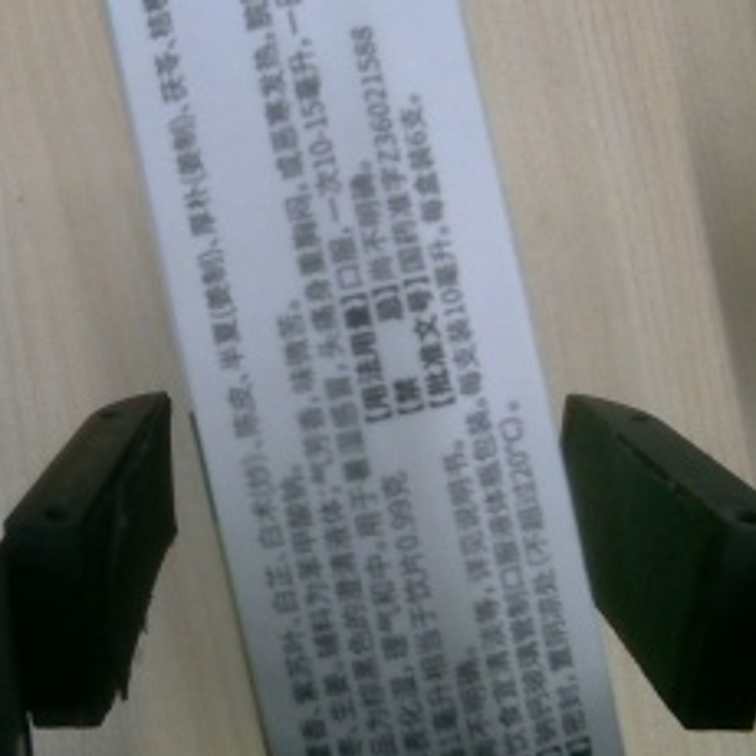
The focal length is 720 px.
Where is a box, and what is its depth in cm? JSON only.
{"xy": [363, 543], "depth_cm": 5.4}
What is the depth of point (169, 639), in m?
0.148
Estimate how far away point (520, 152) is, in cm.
14.6
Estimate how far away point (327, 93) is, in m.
0.054
